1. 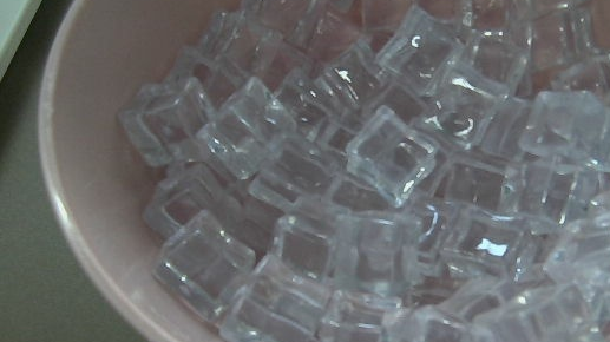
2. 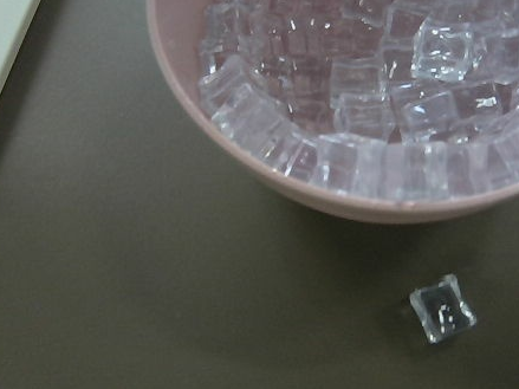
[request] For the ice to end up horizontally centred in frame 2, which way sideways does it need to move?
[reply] left
